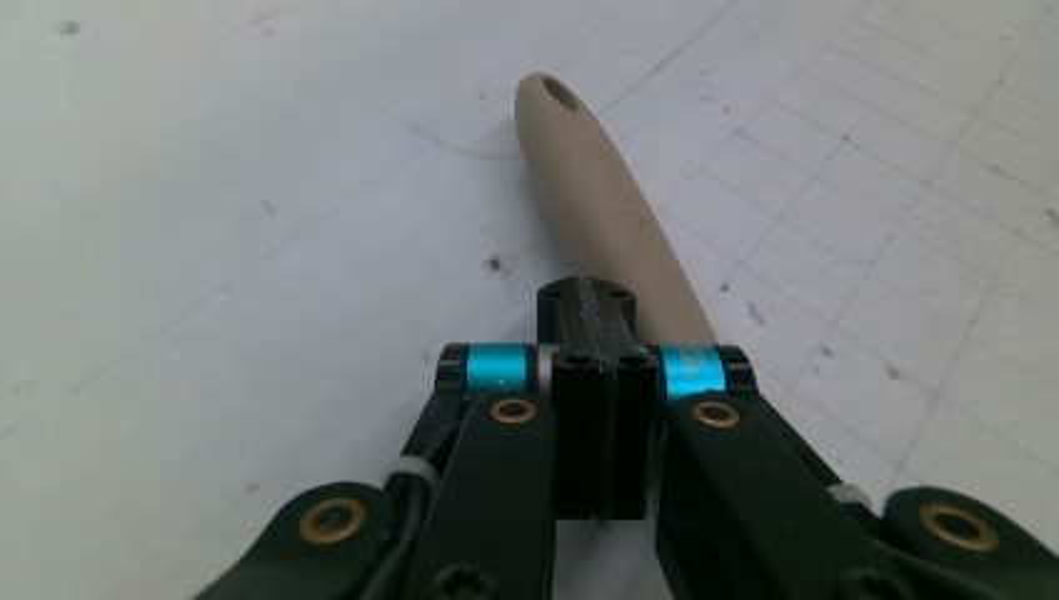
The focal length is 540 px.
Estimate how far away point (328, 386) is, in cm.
10.9
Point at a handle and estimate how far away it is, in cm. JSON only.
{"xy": [598, 208], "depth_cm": 9.9}
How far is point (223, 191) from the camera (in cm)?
13.4
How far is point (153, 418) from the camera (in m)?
0.104
